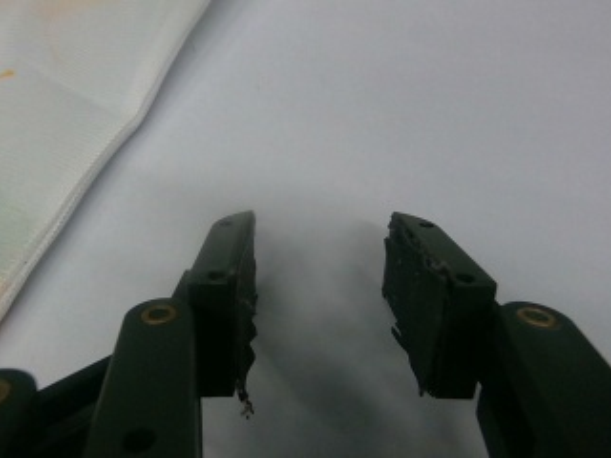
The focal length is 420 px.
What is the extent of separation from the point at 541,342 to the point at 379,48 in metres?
0.136

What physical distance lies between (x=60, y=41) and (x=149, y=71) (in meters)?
0.039

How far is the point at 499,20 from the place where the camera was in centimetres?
18.0

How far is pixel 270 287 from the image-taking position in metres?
0.115

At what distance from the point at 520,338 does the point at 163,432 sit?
0.173 ft

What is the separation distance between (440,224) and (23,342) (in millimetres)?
121

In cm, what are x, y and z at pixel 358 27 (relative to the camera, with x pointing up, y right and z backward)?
(8.3, 2.1, -17.2)

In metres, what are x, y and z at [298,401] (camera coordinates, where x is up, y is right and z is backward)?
(-0.042, -0.002, -0.102)

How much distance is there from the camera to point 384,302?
115mm

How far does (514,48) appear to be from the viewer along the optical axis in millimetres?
172

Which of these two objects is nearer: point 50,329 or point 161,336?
point 161,336

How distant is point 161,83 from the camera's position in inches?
5.92

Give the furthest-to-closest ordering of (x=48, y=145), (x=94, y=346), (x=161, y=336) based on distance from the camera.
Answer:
(x=48, y=145) → (x=94, y=346) → (x=161, y=336)

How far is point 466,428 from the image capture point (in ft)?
0.335

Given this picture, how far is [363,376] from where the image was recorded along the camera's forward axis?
0.347 ft

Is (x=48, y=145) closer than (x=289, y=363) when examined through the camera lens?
No

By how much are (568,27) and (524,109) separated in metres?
0.058

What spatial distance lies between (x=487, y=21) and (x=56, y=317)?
7.71 inches

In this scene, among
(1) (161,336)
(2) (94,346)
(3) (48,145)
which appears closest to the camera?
(1) (161,336)

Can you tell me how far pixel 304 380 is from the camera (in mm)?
104

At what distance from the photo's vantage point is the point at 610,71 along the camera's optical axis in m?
0.169

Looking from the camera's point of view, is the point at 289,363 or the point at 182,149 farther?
the point at 182,149

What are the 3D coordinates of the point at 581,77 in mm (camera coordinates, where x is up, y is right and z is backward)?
(59, 107, -166)
